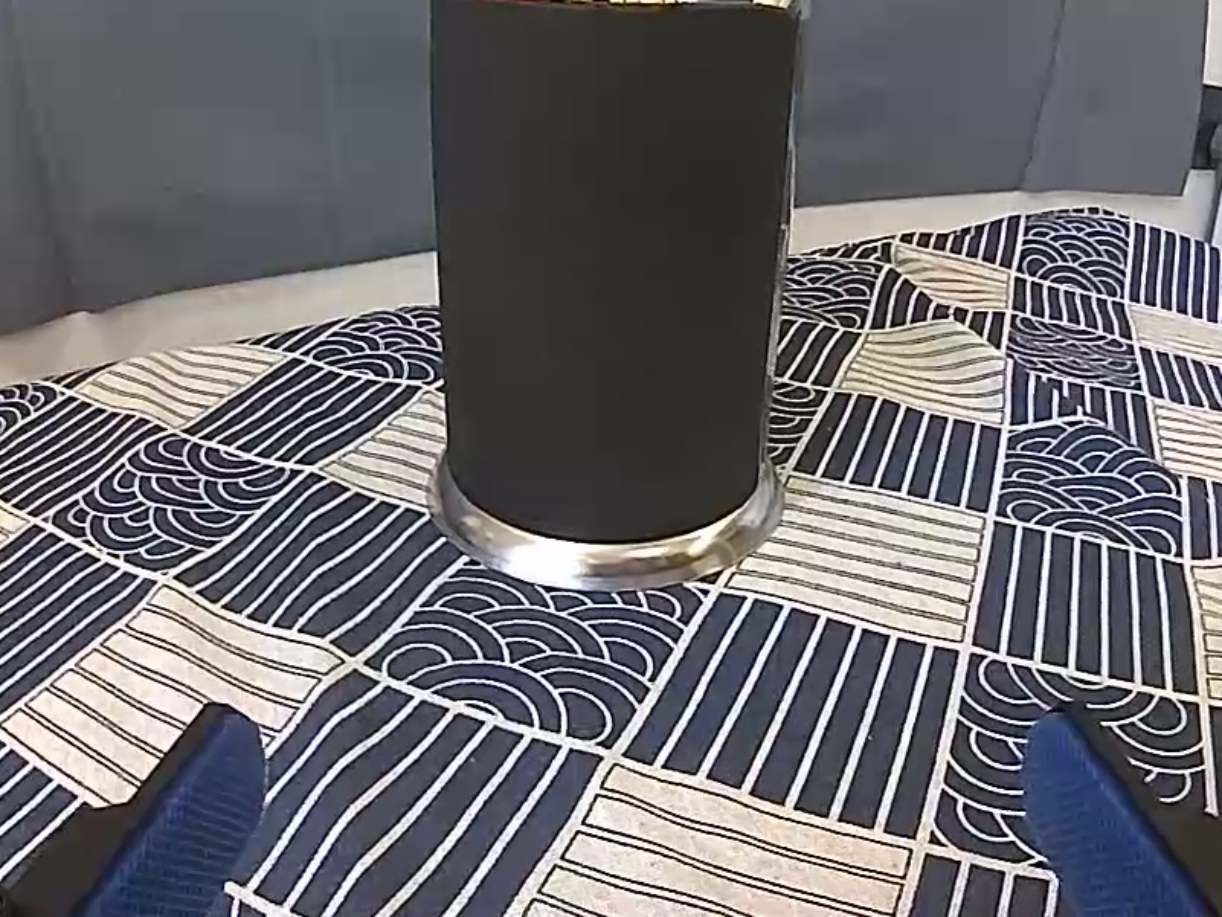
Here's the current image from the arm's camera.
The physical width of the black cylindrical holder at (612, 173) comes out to 95 mm.
